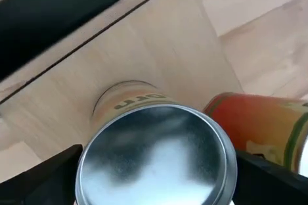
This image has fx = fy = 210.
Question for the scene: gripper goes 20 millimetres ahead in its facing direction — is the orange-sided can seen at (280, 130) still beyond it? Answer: Yes
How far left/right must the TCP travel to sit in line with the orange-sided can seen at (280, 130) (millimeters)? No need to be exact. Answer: right: 90
